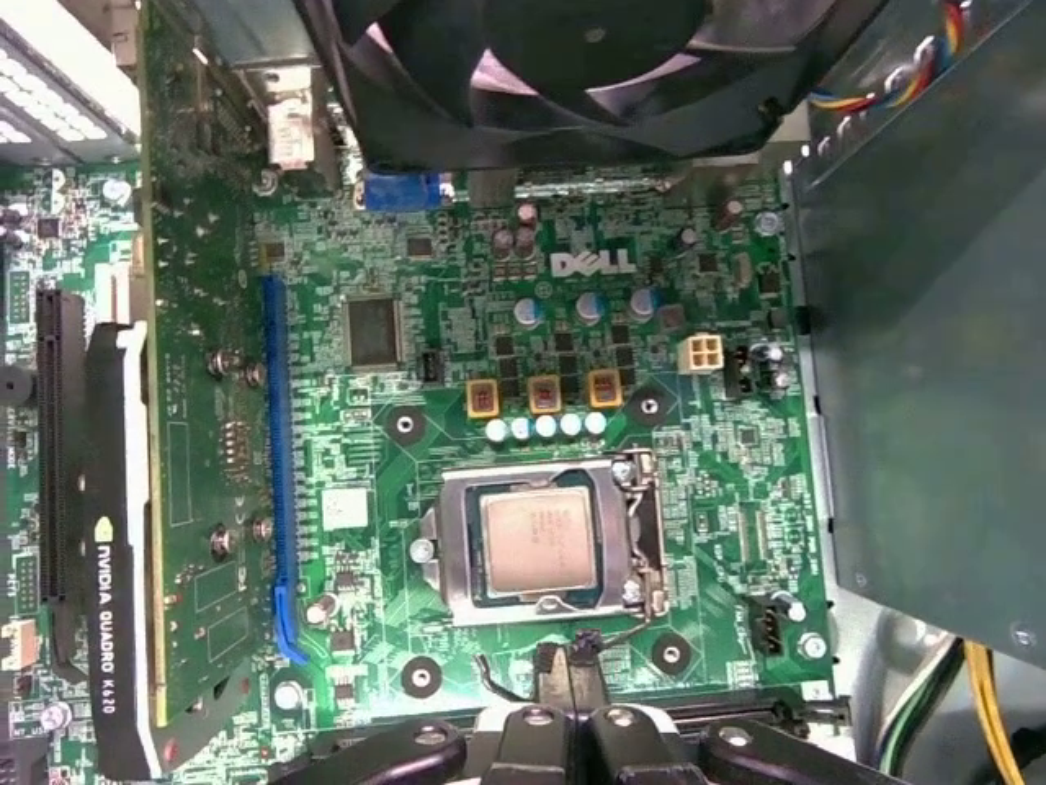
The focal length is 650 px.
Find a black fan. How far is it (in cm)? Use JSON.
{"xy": [448, 82], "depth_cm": 12.8}
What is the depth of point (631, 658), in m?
0.193
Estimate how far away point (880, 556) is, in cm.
18.3
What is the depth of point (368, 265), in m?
0.200
